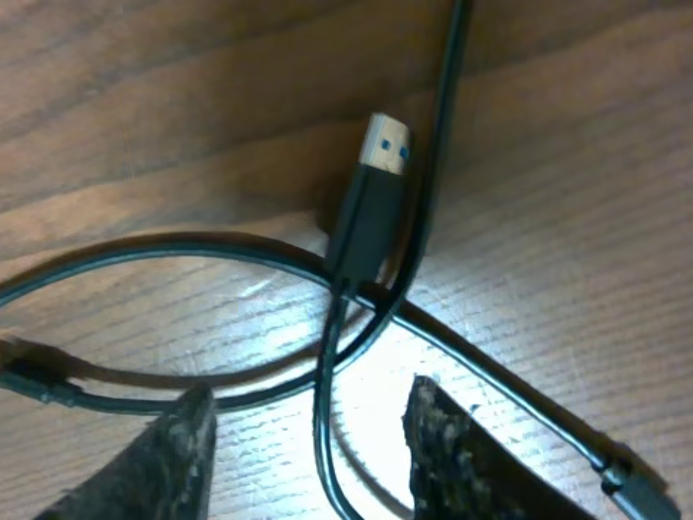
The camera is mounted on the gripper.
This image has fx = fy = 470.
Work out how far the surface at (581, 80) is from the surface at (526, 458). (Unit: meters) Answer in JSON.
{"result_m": 0.105}
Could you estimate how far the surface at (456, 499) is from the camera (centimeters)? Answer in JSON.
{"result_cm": 7.4}
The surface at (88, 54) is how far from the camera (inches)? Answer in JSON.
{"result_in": 4.6}
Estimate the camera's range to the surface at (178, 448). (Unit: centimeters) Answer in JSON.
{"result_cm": 6.9}
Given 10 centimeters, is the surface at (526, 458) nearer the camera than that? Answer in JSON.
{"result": false}
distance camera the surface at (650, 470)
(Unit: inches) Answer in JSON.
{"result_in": 5.6}
